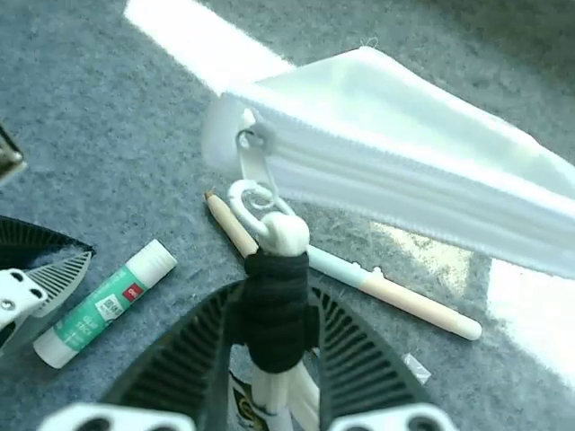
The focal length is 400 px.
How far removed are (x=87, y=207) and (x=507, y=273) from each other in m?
0.265

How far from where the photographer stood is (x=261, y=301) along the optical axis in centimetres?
10.6

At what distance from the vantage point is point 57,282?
0.185 metres

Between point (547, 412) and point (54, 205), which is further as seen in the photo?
point (54, 205)

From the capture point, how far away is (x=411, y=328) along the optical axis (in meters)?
0.235

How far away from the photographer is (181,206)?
25.9 cm

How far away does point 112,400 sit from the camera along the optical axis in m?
0.075

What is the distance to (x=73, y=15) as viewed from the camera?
0.319 m

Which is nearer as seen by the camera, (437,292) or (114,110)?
(437,292)

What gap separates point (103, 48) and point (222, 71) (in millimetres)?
92

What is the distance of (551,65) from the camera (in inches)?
12.74

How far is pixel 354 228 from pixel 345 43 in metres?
0.157

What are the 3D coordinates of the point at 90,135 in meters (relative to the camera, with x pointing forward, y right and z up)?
(0.277, -0.141, 0.055)

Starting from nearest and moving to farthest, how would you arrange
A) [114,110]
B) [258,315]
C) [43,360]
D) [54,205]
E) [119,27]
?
[258,315]
[43,360]
[54,205]
[114,110]
[119,27]

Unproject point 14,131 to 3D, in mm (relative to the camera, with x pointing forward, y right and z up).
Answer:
(275, -192, 57)

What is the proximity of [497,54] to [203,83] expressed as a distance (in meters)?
0.233

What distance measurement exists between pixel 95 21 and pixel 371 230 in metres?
0.268

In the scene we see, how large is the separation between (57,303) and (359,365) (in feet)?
0.489

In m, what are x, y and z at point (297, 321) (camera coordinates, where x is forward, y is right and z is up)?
(0.110, 0.000, -0.029)

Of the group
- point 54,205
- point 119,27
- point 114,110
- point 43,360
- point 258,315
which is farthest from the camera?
point 119,27

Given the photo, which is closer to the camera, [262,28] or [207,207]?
[207,207]

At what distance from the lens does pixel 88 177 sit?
265mm

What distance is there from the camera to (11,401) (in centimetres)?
21.1
